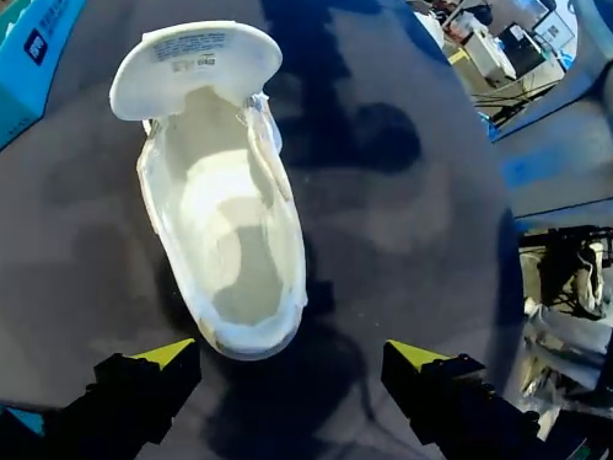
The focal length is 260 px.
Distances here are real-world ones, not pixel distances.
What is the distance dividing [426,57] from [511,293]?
38.9 cm

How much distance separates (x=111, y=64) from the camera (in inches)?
8.75

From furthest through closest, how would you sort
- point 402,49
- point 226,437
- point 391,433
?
point 402,49 → point 391,433 → point 226,437

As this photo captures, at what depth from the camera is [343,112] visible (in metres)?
0.269

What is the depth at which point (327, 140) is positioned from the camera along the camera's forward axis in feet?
0.854

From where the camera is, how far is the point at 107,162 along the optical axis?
8.31 inches

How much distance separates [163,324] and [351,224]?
0.206m

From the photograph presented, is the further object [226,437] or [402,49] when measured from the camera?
[402,49]

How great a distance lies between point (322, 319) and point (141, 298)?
17.5cm

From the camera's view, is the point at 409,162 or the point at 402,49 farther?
the point at 402,49

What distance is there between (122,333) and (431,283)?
0.333 meters

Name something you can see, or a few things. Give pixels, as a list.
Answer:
- shoe (224,228)

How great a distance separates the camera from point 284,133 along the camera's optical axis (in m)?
0.252

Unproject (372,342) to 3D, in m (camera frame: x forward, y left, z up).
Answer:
(0.242, -0.069, -0.114)

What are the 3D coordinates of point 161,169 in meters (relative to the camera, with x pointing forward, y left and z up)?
(0.128, 0.081, 0.036)

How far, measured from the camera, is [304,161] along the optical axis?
9.92 inches

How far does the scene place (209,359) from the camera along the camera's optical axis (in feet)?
0.686

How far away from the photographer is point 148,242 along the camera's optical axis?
0.212m
